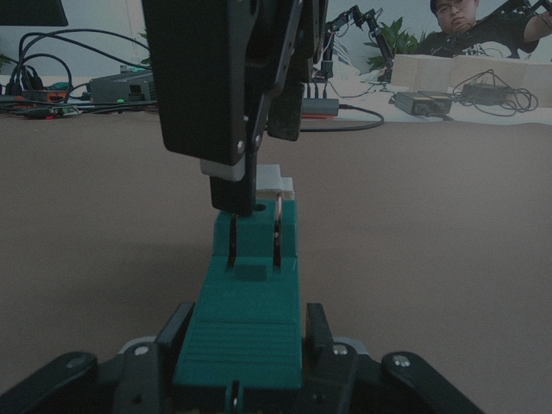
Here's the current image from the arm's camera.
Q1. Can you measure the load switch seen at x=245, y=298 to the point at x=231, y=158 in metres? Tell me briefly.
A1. Looks like 0.059m.

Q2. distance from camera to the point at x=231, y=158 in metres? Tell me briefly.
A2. 0.125m from the camera.

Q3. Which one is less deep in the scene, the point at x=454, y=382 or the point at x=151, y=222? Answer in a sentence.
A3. The point at x=454, y=382 is closer.

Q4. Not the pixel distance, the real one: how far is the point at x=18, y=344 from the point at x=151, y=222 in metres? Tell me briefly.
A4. approx 0.118m

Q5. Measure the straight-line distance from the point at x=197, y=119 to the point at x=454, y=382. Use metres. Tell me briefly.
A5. Close to 0.150m.

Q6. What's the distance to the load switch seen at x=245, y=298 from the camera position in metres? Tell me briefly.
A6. About 0.141m.

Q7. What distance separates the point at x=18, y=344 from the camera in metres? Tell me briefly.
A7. Looks like 0.156m.

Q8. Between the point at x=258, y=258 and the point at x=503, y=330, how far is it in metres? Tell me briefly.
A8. Around 0.129m, point to point.

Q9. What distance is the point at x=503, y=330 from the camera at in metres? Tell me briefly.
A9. 0.167m, roughly.

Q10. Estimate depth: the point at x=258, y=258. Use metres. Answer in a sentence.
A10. I'd say 0.160m.

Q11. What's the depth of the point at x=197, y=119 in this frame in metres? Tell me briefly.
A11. Depth: 0.119m.

